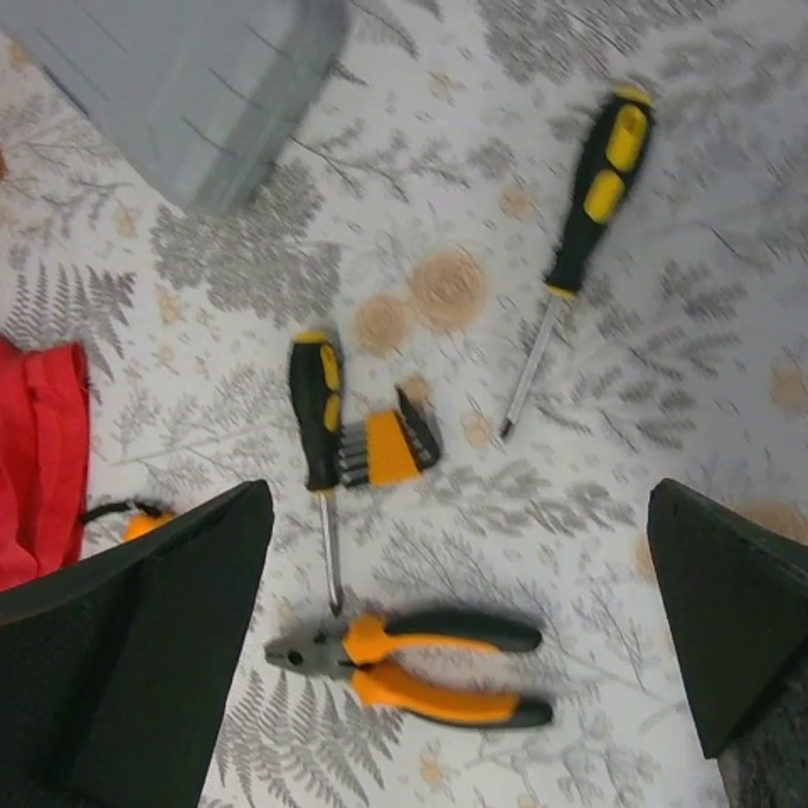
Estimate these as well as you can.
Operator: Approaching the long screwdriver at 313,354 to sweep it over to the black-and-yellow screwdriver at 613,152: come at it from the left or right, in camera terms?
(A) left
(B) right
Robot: (A)
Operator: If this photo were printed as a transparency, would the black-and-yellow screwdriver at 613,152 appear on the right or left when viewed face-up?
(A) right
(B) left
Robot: (A)
